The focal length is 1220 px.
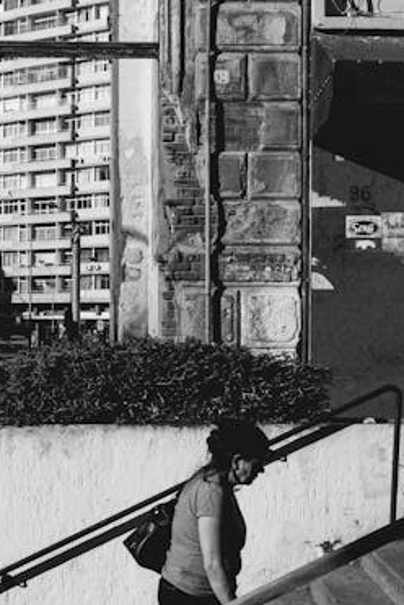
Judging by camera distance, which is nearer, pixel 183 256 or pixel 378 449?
pixel 378 449

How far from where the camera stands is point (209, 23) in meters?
11.3

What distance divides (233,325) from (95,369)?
3238 millimetres

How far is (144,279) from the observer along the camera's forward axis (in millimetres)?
15225

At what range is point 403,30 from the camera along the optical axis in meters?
10.9

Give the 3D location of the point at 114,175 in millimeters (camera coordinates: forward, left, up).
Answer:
(16438, 1180, 1722)

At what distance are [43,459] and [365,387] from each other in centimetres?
417

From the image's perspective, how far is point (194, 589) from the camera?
18.7ft

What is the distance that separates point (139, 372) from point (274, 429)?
3.27ft

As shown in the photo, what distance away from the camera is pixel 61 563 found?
8.18 m

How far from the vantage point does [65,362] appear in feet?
27.7

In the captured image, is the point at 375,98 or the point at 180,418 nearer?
the point at 180,418

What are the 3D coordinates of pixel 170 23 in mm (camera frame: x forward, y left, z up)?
(11346, 296, 2612)

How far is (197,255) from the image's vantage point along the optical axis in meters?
11.4

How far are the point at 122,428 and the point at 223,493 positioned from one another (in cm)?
273

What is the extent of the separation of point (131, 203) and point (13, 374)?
7625mm

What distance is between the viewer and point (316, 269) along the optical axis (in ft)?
37.4

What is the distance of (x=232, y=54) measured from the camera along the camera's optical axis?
11372mm

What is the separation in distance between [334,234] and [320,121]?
115 centimetres

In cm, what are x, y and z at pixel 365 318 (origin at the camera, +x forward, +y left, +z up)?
(1152, -153, -15)
